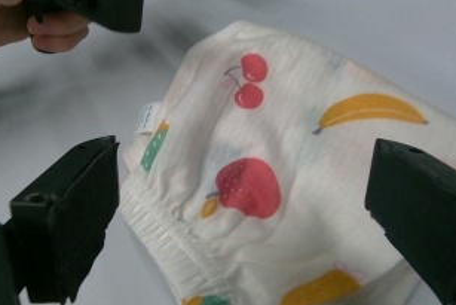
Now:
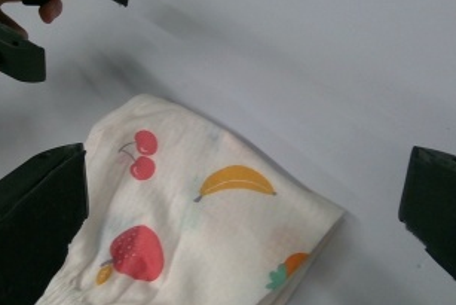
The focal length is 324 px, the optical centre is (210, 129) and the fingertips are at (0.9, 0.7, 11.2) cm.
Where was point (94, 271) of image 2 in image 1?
[198, 203]
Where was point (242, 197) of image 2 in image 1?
[379, 127]
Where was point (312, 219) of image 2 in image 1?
out of view
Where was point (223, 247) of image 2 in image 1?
[356, 183]
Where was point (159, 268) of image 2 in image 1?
[275, 204]
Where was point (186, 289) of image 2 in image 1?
[312, 227]
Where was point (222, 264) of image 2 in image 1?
[355, 201]
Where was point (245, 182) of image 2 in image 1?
[383, 111]
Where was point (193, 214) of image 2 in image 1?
[313, 148]
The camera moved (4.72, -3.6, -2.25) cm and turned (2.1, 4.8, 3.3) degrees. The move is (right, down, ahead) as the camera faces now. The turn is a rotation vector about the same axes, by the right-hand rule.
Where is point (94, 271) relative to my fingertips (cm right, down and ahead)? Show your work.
In image 1: (198, 203)
Lens distortion: small
Without the rotation = (198, 203) rotated by (-2.1, -4.8, -3.3) degrees = (175, 217)
Disparity in x = 175 − 94 = 81 px
Pixels from centre = 175 − 210 = -35 px
Depth = (focal length × move right − pixels from centre × move ahead) / disparity = (324 × 4.72 − (-35) × (-2.25)) / 81 = (1529.28 − 78.75) / 81 = 1450.53 / 81 = 17.9 cm
Right of the camera = (x − centre x) × depth / focal length = (94 − 210) × 17.9 / 324 = -6.4 cm
Down from the camera = (y − centre y) × depth / focal length = (271 − 129) × 17.9 / 324 = 7.8 cm
Offset = (right, down, depth) − fingertips = (-6.4, 7.8, 17.9) − (0.9, 0.7, 11.2) = (-7.3, 7.1, 6.7) cm
If I closed now, would that point be between the fingertips? no
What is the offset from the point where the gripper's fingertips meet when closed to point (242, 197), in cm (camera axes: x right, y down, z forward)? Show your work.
In image 1: (379, 127)
Lens distortion: small
Without the rotation = (379, 127) rotated by (-2.1, -4.8, -3.3) degrees = (346, 130)
Disparity in x = 346 − 242 = 104 px
Pixels from centre = 346 − 210 = 136 px
Depth = (focal length × move right − pixels from centre × move ahead) / disparity = (324 × 4.72 − 136 × (-2.25)) / 104 = (1529.28 − (-306)) / 104 = 1835.28 / 104 = 17.6 cm
Right of the camera = (x − centre x) × depth / focal length = (242 − 210) × 17.6 / 324 = 1.7 cm
Down from the camera = (y − centre y) × depth / focal length = (197 − 129) × 17.6 / 324 = 3.7 cm
Offset = (right, down, depth) − fingertips = (1.7, 3.7, 17.6) − (0.9, 0.7, 11.2) = (0.8, 3.0, 6.4) cm
If I closed now, would that point be between the fingertips? no
